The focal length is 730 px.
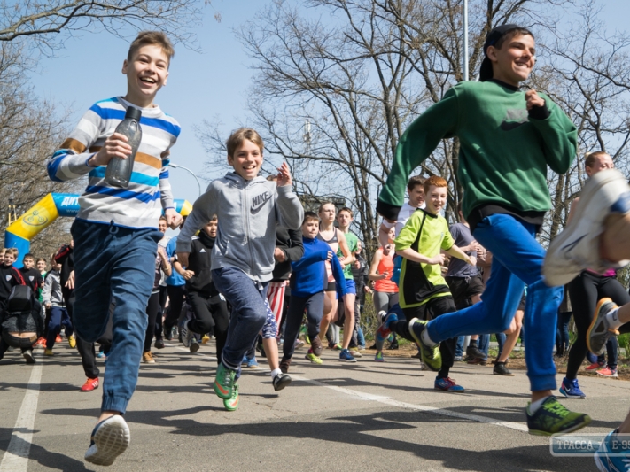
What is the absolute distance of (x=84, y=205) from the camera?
402cm

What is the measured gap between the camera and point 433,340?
16.5ft

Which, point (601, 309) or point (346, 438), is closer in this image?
point (346, 438)

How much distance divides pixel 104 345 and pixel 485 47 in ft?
22.6

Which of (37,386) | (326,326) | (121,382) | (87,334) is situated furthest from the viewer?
(326,326)

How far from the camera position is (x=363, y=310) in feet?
57.4

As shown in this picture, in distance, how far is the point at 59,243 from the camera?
46832 millimetres

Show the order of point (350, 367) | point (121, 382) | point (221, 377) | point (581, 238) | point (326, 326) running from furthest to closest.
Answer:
1. point (326, 326)
2. point (350, 367)
3. point (221, 377)
4. point (121, 382)
5. point (581, 238)

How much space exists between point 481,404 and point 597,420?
982mm

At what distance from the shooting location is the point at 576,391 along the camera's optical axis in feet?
19.4

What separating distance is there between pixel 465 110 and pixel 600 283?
2911mm

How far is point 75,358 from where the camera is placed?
11953mm

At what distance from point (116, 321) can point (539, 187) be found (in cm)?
244

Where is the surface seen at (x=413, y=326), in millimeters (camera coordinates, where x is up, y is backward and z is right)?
(-652, -5305, 710)

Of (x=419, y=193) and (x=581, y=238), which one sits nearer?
(x=581, y=238)

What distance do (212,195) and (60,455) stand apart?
2408 mm

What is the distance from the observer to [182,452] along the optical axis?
374cm

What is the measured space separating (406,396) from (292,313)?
2.38 meters

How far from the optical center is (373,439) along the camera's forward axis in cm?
397

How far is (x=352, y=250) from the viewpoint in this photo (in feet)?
39.6

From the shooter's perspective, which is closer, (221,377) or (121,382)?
(121,382)

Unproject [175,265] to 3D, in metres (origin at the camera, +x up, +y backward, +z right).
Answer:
(-0.42, -10.52, -2.00)

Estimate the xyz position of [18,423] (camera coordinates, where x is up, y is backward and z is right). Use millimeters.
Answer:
(-1264, -4902, -1997)
